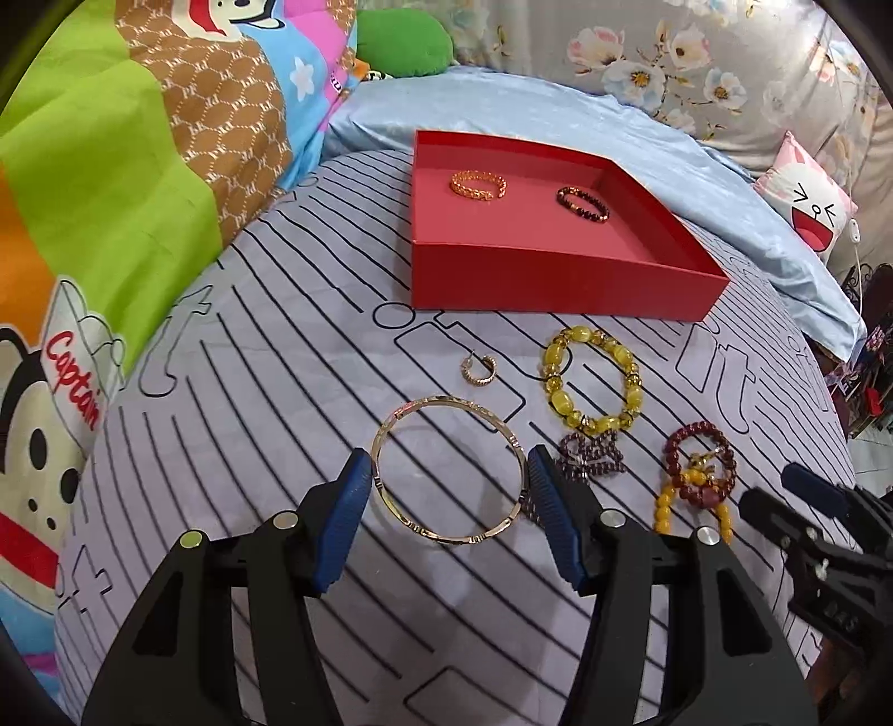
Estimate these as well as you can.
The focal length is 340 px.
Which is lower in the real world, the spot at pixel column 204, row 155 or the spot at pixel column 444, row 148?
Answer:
spot at pixel column 444, row 148
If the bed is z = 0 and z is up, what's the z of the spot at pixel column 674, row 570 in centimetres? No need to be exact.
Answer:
8
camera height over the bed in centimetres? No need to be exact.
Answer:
15
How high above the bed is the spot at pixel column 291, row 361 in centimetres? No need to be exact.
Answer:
0
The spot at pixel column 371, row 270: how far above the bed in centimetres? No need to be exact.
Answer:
0
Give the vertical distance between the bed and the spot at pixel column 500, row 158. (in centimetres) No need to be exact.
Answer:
2
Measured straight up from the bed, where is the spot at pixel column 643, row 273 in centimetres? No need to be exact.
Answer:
4
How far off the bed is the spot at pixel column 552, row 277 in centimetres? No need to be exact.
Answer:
3
